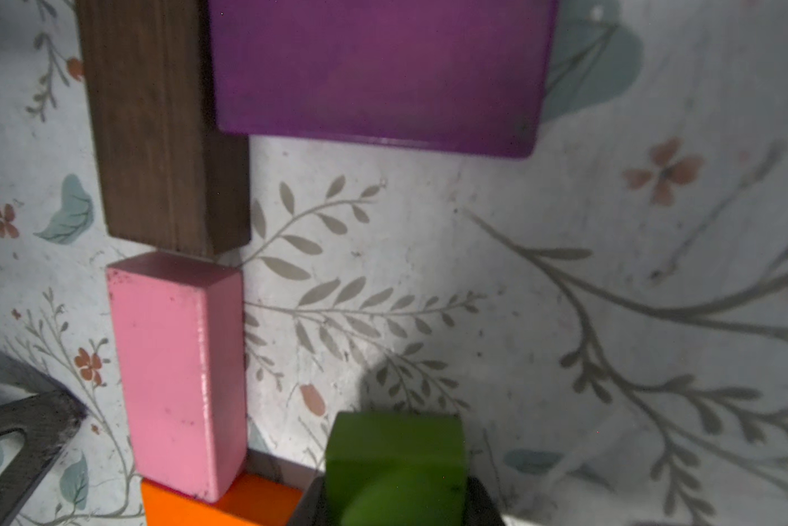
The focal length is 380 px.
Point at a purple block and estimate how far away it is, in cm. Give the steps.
Location: (369, 48)
Edge pixels: (213, 55), (547, 55)
Apparent size = 547 - 213 = 334 px
Physical size ~ 5.8 cm
Distance = focal length * physical size / apparent size = 380 * 5.8 / 334 = 6.6 cm
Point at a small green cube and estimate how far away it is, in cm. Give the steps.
Location: (395, 459)
Edge pixels: (325, 484), (465, 492)
Apparent size = sqrt((465 - 325)**2 + (492 - 484)**2) = 140 px
Physical size ~ 3.0 cm
Distance = focal length * physical size / apparent size = 380 * 3.0 / 140 = 8.1 cm
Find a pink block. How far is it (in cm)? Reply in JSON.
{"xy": [176, 297], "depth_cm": 8.8}
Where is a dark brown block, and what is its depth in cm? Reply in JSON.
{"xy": [172, 165], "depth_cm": 7.8}
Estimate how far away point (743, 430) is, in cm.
7.5
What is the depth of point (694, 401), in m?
0.076
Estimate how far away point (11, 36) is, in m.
0.098
